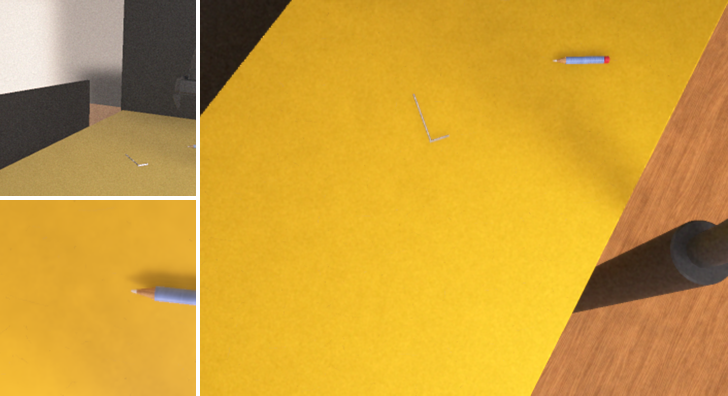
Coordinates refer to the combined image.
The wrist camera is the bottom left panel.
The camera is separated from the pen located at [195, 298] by 0.204 metres.
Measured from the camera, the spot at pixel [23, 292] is 0.261 metres away.
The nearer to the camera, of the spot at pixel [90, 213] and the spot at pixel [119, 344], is the spot at pixel [90, 213].
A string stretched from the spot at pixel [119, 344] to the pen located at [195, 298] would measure 0.085 metres.
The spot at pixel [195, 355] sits 0.242 metres from the camera.
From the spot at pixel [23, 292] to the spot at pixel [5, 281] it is 0.017 metres.
